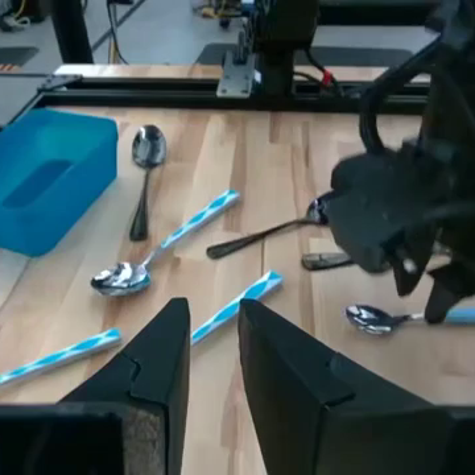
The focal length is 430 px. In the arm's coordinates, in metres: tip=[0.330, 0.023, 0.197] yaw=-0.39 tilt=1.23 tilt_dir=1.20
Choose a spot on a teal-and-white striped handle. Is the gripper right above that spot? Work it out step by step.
Teal-and-white striped handle: at (226, 199)
Going straight down, the gripper lands: below the picture
Error right in the picture ~ 0.035 m
Error up in the picture ~ 0.317 m
Picture right, in the arm's axes = (cos(yaw), sin(yaw)) = (cos(-0.39), sin(-0.39)) = (0.925, -0.380)
Picture up, in the arm's axes = (-sin(yaw), cos(yaw)) = (0.380, 0.925)
Move = error right * picture right + error up * picture up = 0.035 * (0.925, -0.380) + 0.317 * (0.380, 0.925) = (0.153, 0.280) m
Goal = tip + move = (0.330, 0.023) + (0.153, 0.280) = (0.483, 0.303) m
Length of the move = sqrt(0.153**2 + 0.280**2) = 0.319 m
Lined up (within 0.02 m)? 0.319 >= 0.02, so no
